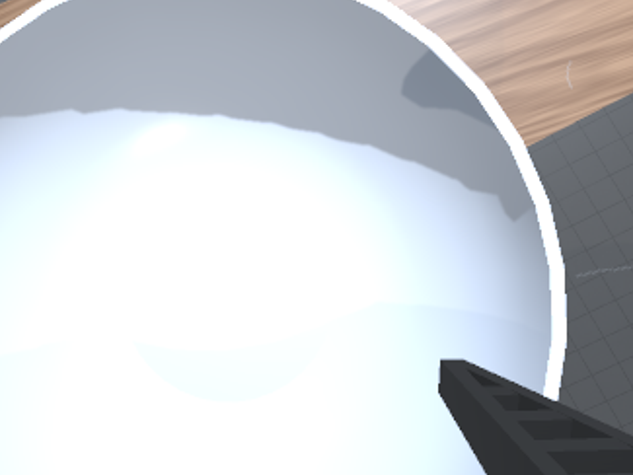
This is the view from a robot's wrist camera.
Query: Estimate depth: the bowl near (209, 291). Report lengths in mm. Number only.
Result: 232
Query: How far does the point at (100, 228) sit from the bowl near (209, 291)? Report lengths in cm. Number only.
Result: 4.2
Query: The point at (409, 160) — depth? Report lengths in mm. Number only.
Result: 209
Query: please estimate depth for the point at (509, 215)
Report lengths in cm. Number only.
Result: 18.5
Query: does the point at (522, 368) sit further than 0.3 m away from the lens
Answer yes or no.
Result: No
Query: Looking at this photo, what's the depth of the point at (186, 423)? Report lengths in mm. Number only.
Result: 229
